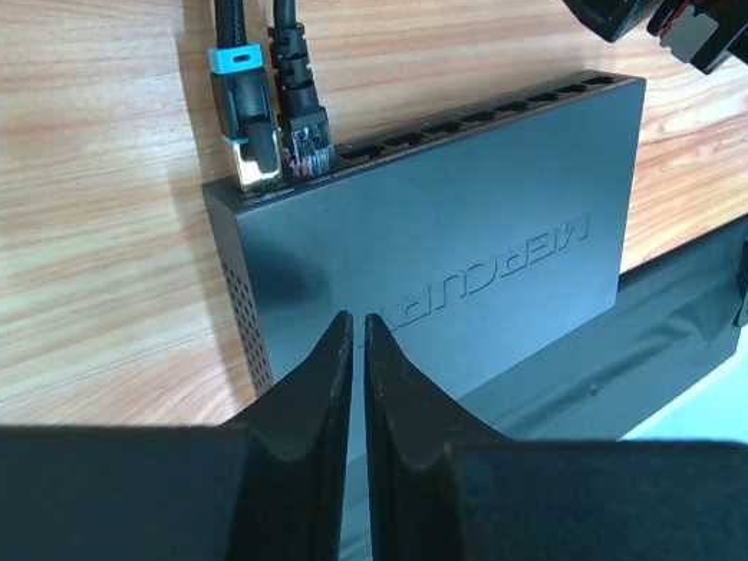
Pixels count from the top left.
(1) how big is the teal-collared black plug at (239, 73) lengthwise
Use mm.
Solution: 34 mm
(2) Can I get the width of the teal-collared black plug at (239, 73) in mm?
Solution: 13 mm
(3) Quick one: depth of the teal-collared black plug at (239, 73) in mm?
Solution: 129 mm
